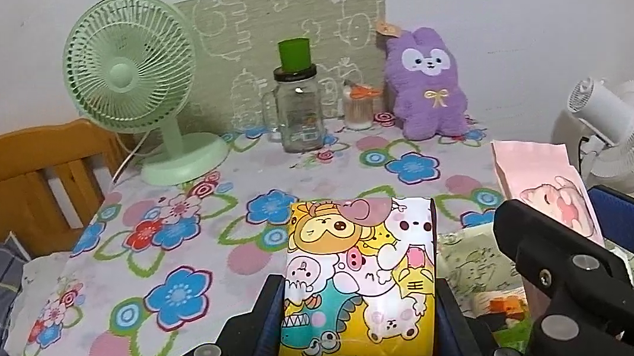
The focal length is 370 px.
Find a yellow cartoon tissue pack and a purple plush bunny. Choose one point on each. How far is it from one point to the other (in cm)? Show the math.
Yellow cartoon tissue pack: at (359, 285), depth ≈ 10.5 cm
Purple plush bunny: at (426, 85), depth ≈ 60.2 cm
Gap across the image ≈ 24.2 cm
Depth gap = 60.2 - 10.5 = 49.7 cm
Total distance = sqrt(gap across the image^2 + depth gap^2) = sqrt(24.2^2 + 49.7^2) = 55.3 cm
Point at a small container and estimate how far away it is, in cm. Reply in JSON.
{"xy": [362, 106], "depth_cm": 64.7}
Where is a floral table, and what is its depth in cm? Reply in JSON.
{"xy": [184, 226], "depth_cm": 46.1}
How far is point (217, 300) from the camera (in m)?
0.354
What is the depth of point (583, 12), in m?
0.671
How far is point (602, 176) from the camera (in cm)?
68.2
